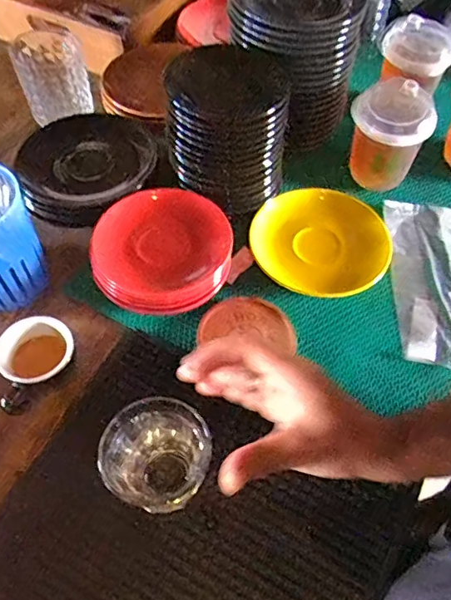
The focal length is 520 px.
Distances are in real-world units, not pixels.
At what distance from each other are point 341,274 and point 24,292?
0.332 m

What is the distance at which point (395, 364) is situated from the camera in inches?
20.00

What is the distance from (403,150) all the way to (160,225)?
0.283 metres

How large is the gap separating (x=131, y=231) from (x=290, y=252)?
0.565ft

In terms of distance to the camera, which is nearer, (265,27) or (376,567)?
(376,567)

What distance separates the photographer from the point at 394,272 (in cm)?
56.9

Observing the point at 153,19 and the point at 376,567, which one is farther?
the point at 153,19

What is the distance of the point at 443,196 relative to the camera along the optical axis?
68.5cm

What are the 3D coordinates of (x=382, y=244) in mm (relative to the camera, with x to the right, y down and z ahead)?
(176, -62, 579)

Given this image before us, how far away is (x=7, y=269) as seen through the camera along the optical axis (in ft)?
1.629

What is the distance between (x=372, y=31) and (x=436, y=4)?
0.210 meters

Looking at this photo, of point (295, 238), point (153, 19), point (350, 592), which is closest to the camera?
point (350, 592)

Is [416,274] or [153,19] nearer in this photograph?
[416,274]

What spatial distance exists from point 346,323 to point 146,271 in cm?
20.8

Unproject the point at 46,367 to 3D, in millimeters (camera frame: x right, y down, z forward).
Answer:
(-156, 60, 457)

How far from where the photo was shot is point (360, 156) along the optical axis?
0.605 metres

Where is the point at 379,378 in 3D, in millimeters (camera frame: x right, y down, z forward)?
(150, 77, 497)

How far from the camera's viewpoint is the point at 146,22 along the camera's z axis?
85.2 centimetres

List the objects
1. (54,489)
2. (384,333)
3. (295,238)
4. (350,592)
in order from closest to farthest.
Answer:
(350,592)
(54,489)
(384,333)
(295,238)

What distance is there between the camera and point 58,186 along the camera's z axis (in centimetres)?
57.0

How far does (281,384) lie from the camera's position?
369 mm

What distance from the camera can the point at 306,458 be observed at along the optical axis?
0.351 metres

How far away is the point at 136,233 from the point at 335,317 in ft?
0.714
